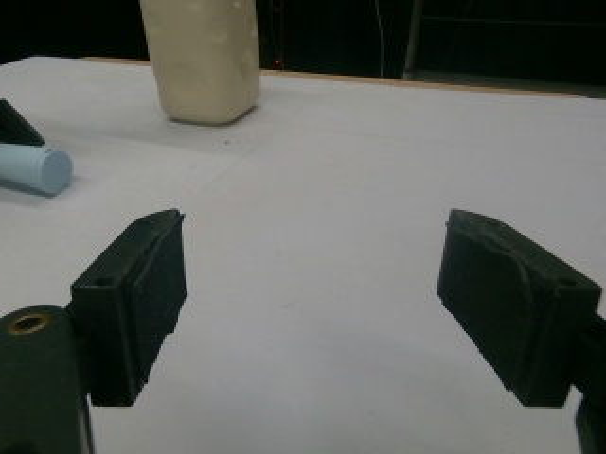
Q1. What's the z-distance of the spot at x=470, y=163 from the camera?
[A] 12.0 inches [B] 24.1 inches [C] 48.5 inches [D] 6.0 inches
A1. A

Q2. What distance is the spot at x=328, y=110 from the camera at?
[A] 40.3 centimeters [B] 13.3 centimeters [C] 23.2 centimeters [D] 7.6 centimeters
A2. A

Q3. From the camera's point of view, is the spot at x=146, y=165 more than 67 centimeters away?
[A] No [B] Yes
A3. A

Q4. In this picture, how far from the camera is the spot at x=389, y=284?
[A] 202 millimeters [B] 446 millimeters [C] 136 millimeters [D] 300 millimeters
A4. A

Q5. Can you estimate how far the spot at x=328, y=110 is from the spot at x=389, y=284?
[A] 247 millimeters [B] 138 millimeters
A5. A

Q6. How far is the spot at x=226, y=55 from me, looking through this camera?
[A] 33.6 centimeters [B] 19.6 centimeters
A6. A

